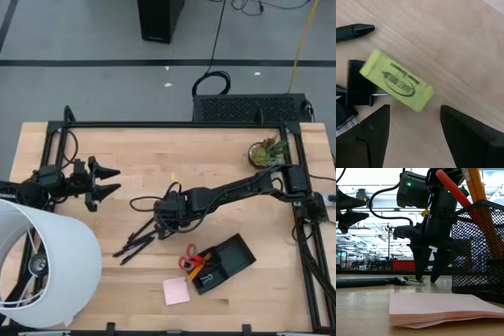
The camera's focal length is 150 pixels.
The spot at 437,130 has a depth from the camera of 4 inches.
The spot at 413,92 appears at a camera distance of 4 inches.
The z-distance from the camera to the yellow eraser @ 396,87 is 4 inches.
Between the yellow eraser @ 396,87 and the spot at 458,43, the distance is 2 inches.
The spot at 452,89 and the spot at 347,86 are 3 inches apart.
